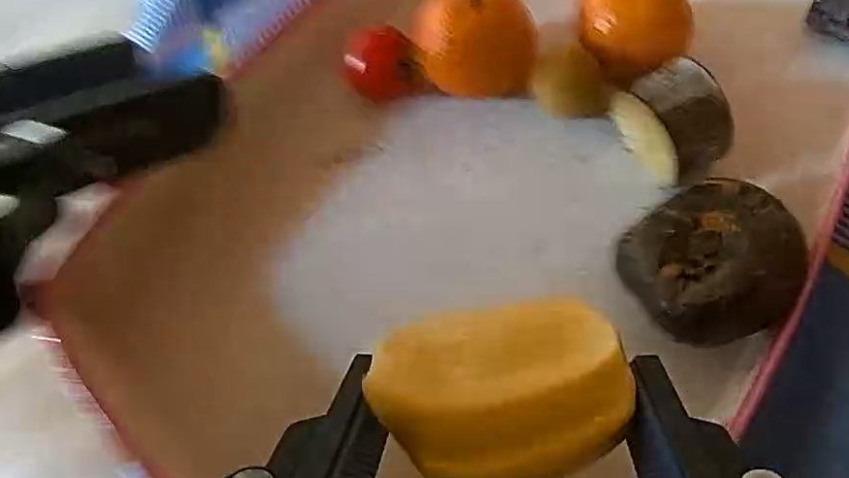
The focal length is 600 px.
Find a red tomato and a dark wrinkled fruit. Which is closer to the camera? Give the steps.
Red tomato: pixel (379, 54), depth ≈ 18.9 cm
Dark wrinkled fruit: pixel (713, 265), depth ≈ 13.7 cm
Compare the depths: 13.7 < 18.9
Closer to the camera: dark wrinkled fruit
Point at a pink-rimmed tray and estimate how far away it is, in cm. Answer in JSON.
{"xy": [212, 313], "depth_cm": 16.9}
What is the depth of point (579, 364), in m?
0.100
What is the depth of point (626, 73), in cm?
18.8
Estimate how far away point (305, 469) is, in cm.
7.8
